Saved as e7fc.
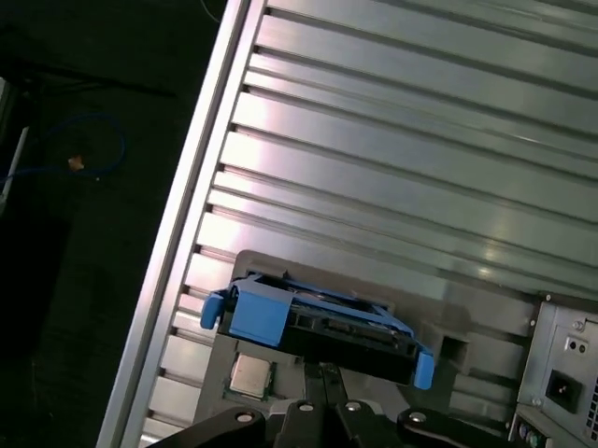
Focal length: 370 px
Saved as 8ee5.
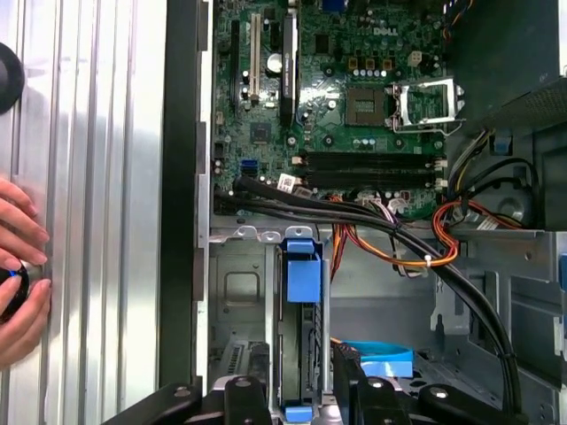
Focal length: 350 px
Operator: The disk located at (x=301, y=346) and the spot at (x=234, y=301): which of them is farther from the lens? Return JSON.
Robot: {"answer": "spot at (x=234, y=301)"}
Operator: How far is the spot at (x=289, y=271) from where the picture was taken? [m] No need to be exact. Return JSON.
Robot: {"answer_m": 0.22}
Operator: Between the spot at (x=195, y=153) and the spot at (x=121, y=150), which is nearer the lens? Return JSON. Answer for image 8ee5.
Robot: {"answer": "spot at (x=195, y=153)"}
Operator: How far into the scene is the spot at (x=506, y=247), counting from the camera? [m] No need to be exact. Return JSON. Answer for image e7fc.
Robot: {"answer_m": 0.34}
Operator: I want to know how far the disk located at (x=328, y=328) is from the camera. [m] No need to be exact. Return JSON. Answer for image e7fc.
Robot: {"answer_m": 0.19}
